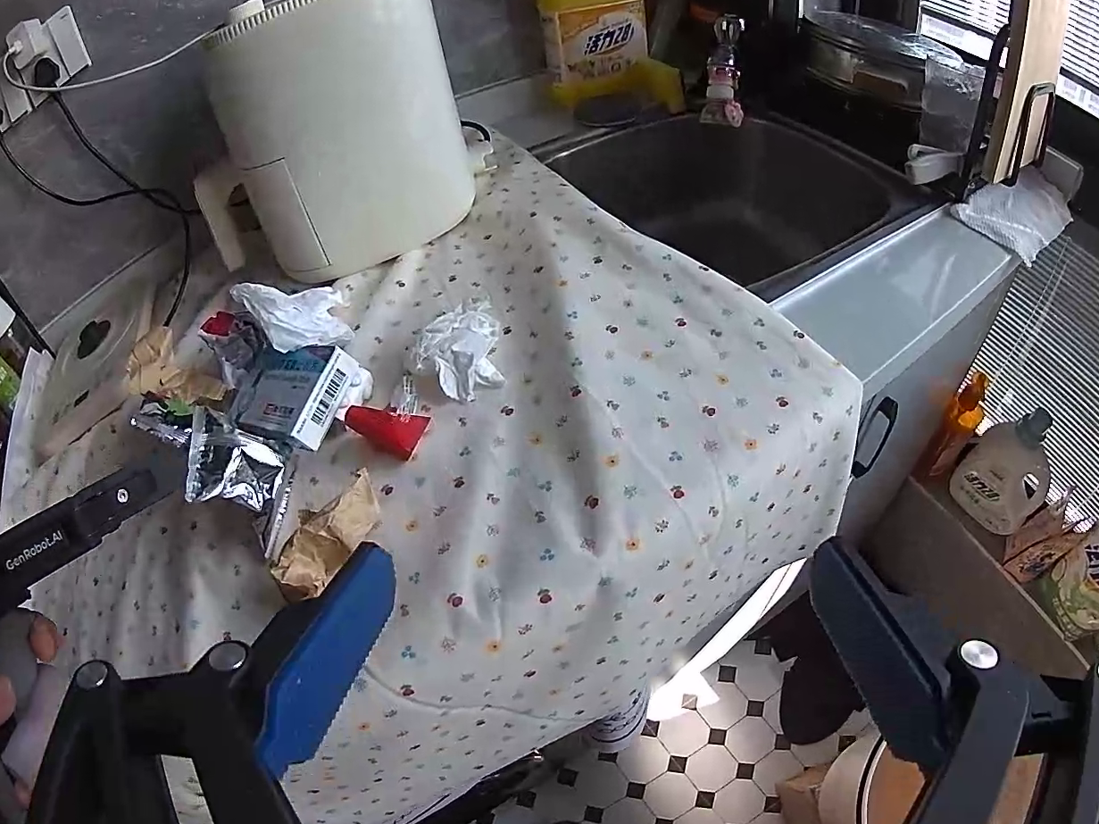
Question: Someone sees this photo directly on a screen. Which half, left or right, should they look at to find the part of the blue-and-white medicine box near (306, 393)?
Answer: left

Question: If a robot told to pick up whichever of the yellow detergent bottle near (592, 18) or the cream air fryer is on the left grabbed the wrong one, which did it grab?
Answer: the yellow detergent bottle

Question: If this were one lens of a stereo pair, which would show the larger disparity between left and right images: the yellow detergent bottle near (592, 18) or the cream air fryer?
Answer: the cream air fryer

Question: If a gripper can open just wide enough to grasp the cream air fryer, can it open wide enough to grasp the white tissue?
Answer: yes

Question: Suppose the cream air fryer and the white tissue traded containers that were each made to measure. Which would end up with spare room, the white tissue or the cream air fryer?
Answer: the white tissue

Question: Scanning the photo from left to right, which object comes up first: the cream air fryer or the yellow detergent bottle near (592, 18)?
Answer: the cream air fryer

